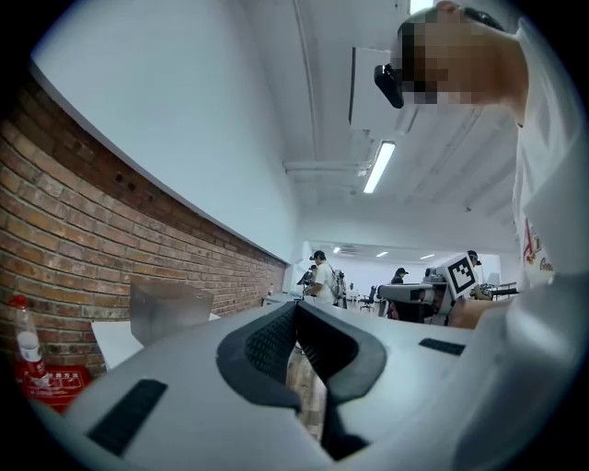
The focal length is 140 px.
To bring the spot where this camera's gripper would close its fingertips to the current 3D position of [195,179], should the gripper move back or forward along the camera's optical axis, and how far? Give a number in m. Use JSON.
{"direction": "forward", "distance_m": 0.535}

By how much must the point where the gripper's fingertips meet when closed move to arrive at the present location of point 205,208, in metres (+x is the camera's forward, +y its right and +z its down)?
(0.641, -0.540, -0.212)

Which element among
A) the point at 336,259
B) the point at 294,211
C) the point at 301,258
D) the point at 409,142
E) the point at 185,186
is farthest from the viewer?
the point at 336,259

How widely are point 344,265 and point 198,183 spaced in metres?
6.076

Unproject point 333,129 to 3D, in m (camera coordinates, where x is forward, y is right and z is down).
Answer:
(1.787, 0.605, -1.614)

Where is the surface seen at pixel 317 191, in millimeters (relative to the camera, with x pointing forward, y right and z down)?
(3221, 573, -1026)

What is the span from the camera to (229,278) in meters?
1.234

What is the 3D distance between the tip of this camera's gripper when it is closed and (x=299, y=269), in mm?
3662

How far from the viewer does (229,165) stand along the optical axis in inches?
35.49

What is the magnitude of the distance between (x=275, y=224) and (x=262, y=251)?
1.398 ft

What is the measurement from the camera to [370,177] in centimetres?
205.5

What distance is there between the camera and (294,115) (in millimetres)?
1567

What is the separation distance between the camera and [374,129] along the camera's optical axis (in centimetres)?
123.1

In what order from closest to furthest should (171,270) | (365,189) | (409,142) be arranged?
(171,270)
(409,142)
(365,189)

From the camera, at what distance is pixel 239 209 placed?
110.9 cm

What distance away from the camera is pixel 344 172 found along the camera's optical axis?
2.013m

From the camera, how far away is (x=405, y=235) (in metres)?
2.961

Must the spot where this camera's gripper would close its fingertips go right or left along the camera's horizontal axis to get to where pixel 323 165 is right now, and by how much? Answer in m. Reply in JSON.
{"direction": "right", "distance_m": 0.437}

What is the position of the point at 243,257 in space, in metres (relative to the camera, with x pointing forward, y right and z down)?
(1.466, -0.555, 0.248)

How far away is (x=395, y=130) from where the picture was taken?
1.153m

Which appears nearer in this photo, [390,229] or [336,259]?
[390,229]

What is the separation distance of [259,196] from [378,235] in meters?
3.018

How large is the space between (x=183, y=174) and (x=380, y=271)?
672.1cm

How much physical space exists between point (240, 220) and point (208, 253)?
0.376m

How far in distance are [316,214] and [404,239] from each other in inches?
92.90

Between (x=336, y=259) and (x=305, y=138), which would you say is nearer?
(x=305, y=138)
